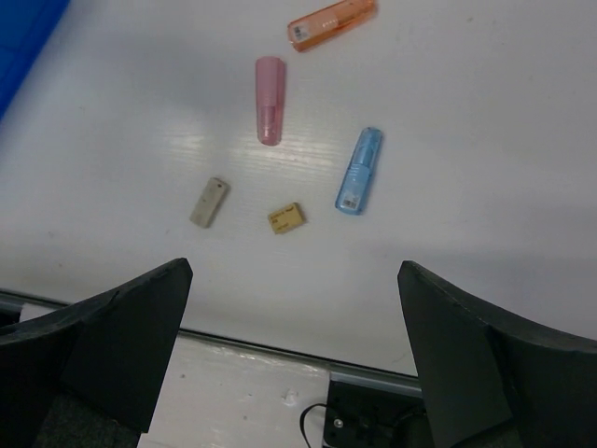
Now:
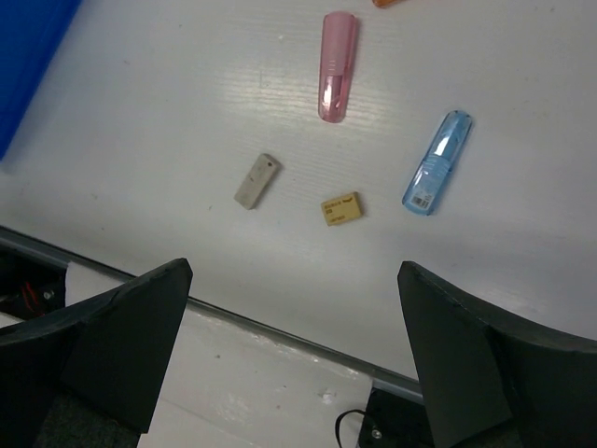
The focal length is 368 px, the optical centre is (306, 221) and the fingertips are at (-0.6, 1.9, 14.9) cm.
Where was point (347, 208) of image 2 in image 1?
[290, 216]
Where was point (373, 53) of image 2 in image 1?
[298, 87]
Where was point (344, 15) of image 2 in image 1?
[272, 59]
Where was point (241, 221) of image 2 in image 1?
[197, 240]
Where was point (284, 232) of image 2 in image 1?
[237, 246]
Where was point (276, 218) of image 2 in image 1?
[229, 234]
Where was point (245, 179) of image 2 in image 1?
[198, 201]
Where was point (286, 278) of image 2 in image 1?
[243, 289]
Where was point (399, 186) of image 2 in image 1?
[331, 193]
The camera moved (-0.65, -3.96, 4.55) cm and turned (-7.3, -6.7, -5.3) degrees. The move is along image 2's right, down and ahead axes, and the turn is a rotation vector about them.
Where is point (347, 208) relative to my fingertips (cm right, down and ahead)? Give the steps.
In image 1: (290, 216)
Lens distortion: small
With the camera's turn undone = (290, 216) rotated by (7.3, 6.7, 5.3) degrees = (336, 169)
Shift in y = 169 - 208 = -39 px
Pixels from centre = 169 - 221 = -52 px
Depth = (focal length * move down - pixels from centre * move ahead) / shift = (368 * (-3.96) - (-52) * 4.55) / (-39) = (-1457.28 - (-236.6)) / (-39) = -1220.68 / (-39) = 31.3 cm
Right of the camera = (x - centre x) * depth / focal length = (347 - 306) * 31.3 / 368 = 3.5 cm
Down from the camera = (y - centre y) * depth / focal length = (208 - 221) * 31.3 / 368 = -1.1 cm
Offset = (right, down, depth) - fingertips = (3.5, -1.1, 31.3) - (-0.6, 1.9, 14.9) = (4.1, -3.0, 16.4) cm
Between the fingers? no
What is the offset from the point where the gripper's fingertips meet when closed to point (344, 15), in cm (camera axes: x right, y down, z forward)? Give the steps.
In image 1: (272, 59)
Lens distortion: small, but the parallax is too slight for a reliable depth
Depth by eye ≈ 29.1 cm
Right of the camera ≈ 3.0 cm
Down from the camera ≈ -16.5 cm
Offset = (right, down, depth) - fingertips = (3.0, -16.5, 29.1) - (-0.6, 1.9, 14.9) = (3.6, -18.4, 14.2) cm
Between the fingers? no
